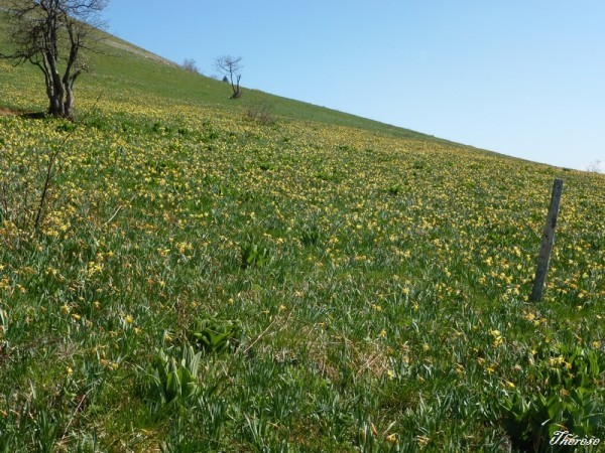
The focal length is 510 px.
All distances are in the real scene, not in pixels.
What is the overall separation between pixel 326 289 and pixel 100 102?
3273cm

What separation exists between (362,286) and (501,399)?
127 inches

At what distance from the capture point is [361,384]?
4.17 m

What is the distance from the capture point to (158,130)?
22.6m

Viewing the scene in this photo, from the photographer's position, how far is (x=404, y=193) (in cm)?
1694

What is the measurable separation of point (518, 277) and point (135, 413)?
7.14 m

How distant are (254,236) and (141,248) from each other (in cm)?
213

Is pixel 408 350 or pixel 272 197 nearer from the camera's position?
pixel 408 350

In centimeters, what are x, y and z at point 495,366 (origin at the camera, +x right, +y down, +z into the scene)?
(175, 128, 465)

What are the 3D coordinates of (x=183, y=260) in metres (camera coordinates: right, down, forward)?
(-1.59, 0.45, 6.82)

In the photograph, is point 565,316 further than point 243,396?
Yes

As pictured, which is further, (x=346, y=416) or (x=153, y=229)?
(x=153, y=229)

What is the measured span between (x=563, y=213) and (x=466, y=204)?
322cm

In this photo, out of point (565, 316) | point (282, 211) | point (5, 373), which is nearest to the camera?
point (5, 373)

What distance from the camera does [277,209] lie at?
11.4m

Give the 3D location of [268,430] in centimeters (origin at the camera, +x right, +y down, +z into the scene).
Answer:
(-22, 136, 341)

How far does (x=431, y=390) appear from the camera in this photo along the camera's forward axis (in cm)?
422

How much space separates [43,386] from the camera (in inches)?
139

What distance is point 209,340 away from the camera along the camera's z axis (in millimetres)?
4598

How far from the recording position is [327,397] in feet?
12.8

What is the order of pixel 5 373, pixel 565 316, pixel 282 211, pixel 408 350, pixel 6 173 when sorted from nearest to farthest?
pixel 5 373
pixel 408 350
pixel 565 316
pixel 6 173
pixel 282 211

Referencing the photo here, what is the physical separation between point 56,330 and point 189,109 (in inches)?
1573

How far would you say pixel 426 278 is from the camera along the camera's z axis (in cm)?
790
